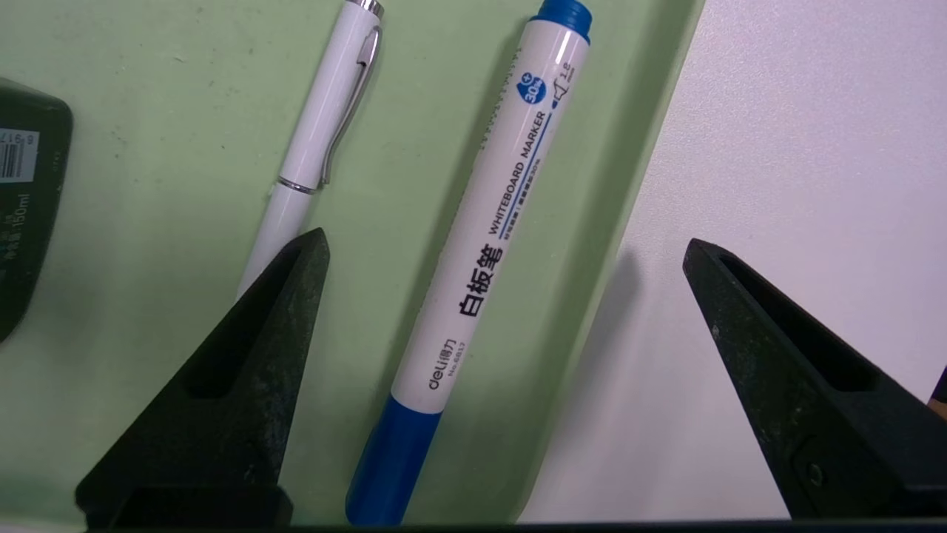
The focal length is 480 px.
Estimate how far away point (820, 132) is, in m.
0.140
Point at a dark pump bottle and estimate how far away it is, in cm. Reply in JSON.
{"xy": [29, 206], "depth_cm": 10.3}
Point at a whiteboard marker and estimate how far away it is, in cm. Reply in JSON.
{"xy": [480, 251], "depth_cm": 11.5}
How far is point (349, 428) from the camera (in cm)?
13.5
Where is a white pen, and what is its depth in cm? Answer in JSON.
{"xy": [314, 148], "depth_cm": 11.4}
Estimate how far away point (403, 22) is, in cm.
11.6
